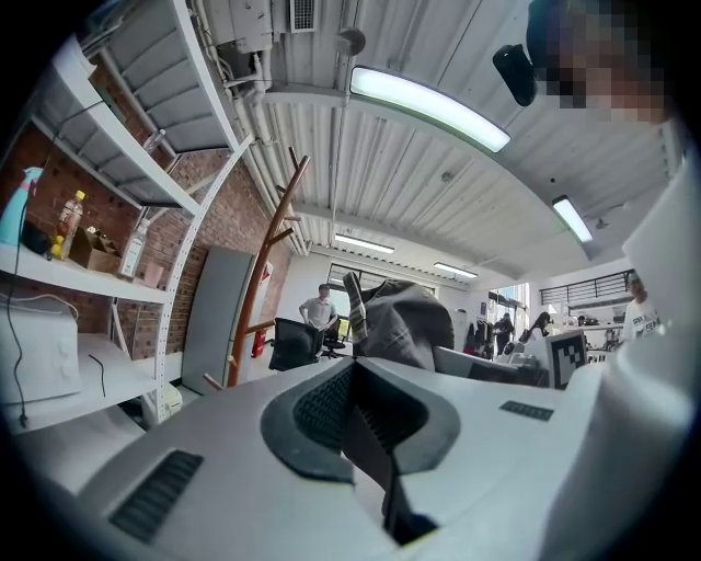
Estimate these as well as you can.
Measured from the camera, the spot at pixel (305, 208) is two hundred eighty-two centimetres away.
From the viewpoint of this photo, the spot at pixel (434, 217) is two hundred forty-five centimetres away.
Along the camera's viewing axis, the spot at pixel (263, 142) is one hundred twenty-four centimetres out.
The distance between the lens and the spot at pixel (326, 218) is two hundred eighty-four centimetres.
As far as I can tell, the spot at pixel (376, 240) is three hundred sixty-one centimetres from the camera.
The spot at pixel (482, 195) is at a depth of one hundred seventy-two centimetres.
